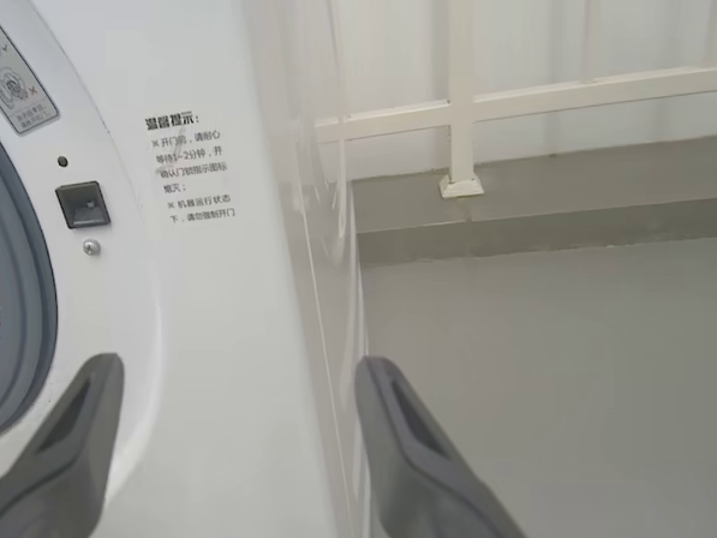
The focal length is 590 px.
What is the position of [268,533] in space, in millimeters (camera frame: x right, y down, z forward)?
(-51, 155, 338)

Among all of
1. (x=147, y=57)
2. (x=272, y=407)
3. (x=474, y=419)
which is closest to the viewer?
(x=147, y=57)

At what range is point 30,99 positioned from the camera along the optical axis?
0.225 meters

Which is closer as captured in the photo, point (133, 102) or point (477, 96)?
point (133, 102)

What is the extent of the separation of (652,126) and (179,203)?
114.2 centimetres

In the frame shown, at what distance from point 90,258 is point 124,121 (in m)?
0.084

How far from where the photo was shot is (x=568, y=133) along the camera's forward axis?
119.1 centimetres

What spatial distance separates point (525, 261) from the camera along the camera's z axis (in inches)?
42.46

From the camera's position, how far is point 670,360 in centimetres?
82.9

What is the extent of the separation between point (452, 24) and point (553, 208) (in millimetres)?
347

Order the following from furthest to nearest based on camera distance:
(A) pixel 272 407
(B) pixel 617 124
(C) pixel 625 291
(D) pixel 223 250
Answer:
(B) pixel 617 124 → (C) pixel 625 291 → (A) pixel 272 407 → (D) pixel 223 250

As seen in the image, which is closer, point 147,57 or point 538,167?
point 147,57

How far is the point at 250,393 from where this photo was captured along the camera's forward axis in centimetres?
28.2

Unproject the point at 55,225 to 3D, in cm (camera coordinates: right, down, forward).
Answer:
(-14.2, -2.1, 25.7)

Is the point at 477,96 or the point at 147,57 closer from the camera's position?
the point at 147,57

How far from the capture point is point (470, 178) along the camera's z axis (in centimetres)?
109.7

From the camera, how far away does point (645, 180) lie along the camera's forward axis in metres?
1.124

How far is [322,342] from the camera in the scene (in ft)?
0.986

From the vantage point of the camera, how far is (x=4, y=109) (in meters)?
0.228

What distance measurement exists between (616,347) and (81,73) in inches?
31.67

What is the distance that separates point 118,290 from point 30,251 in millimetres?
47

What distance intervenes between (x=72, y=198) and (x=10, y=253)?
0.049m

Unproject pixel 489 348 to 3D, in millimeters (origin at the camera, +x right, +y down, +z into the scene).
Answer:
(178, 114, 885)
